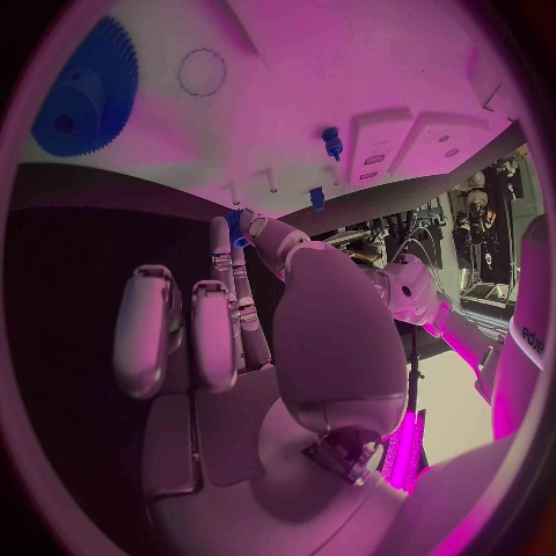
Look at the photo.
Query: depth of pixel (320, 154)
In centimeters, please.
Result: 13.3
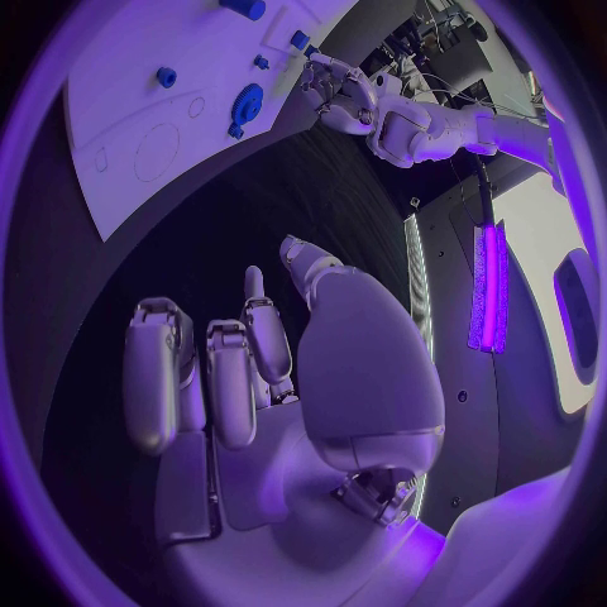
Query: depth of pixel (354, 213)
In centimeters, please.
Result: 145.1
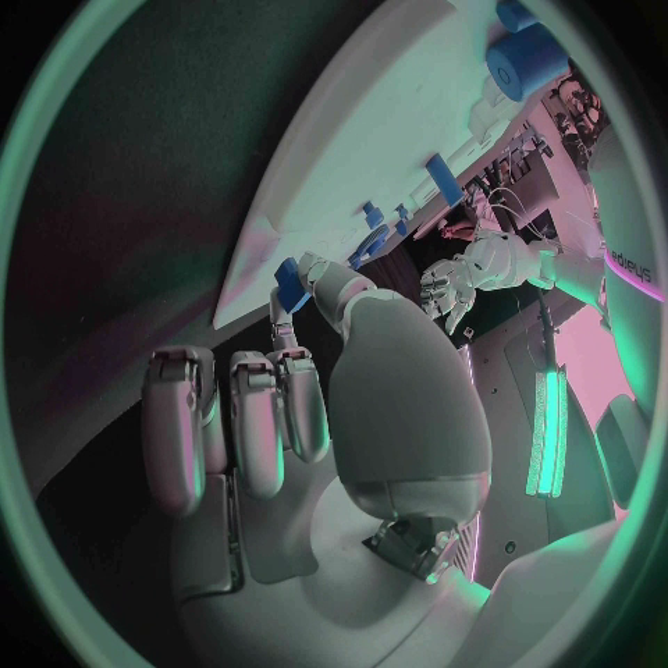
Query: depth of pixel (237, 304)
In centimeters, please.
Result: 15.8
